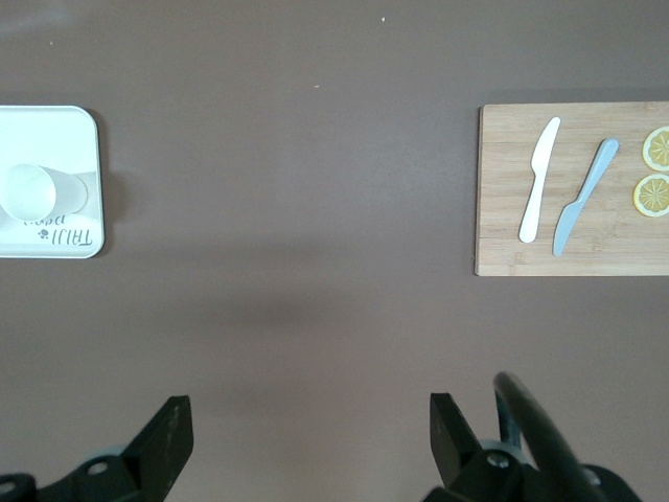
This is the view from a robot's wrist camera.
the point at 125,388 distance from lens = 63.5 centimetres
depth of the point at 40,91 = 58.2 centimetres
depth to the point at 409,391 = 61.8 centimetres
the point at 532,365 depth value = 60.6 centimetres
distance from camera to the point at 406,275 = 59.6 centimetres
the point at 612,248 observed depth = 57.0 centimetres
